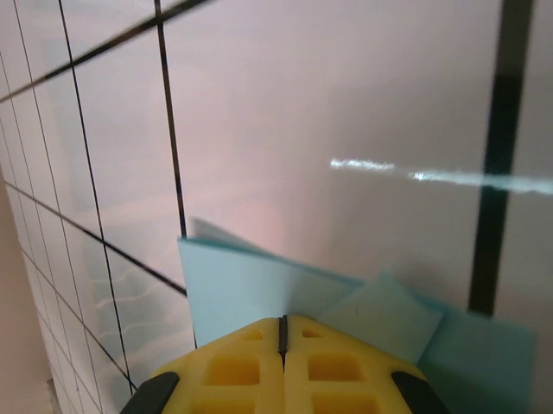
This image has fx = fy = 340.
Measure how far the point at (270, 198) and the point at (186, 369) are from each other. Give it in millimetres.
Around 45 millimetres.
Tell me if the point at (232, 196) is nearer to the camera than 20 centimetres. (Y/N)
Y
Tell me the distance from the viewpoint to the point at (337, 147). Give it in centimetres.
That's 7.2 centimetres.
